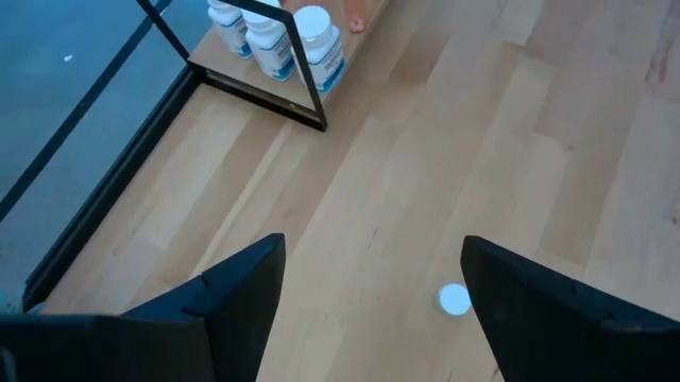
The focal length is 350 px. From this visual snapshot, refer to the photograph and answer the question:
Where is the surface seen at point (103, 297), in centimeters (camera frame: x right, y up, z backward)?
(-28.1, -12.1, -39.9)

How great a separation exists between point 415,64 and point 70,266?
0.50 m

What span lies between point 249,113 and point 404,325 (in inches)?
12.81

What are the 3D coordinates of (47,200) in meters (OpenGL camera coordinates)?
(-1.272, -0.023, -1.463)

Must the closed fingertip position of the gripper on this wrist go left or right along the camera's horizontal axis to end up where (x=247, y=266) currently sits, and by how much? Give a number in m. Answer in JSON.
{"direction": "left", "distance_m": 0.033}

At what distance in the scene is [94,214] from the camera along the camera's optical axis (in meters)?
0.42

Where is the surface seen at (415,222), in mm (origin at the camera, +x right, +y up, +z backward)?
(81, -31, -384)

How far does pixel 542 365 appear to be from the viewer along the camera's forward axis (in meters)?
0.07

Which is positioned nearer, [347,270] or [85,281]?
[347,270]

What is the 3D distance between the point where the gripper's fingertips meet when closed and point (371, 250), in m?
0.28

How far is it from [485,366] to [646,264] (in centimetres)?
19.4

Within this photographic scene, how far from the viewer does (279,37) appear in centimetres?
35.6

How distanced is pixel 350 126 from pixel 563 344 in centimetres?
38.8

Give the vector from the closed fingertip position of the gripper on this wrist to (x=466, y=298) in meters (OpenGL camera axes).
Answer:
(0.097, -0.071, -0.187)

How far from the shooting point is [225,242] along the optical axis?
0.40 meters

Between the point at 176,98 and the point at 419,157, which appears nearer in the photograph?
the point at 419,157

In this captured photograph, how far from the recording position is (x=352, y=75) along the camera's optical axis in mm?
458

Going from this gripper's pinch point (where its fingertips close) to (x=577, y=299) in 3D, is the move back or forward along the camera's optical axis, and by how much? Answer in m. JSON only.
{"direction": "back", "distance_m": 0.045}

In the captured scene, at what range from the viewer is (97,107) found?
1.59 m

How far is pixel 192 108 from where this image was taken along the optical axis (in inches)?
18.55

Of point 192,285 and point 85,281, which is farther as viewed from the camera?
point 85,281

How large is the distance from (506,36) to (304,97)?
0.922 ft

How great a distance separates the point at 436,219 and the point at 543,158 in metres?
0.14

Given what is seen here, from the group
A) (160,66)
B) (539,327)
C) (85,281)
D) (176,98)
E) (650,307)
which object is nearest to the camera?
(539,327)

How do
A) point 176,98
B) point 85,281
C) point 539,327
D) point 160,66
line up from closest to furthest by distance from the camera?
1. point 539,327
2. point 85,281
3. point 176,98
4. point 160,66

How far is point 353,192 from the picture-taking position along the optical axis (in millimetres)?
405

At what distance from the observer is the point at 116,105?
5.176 feet
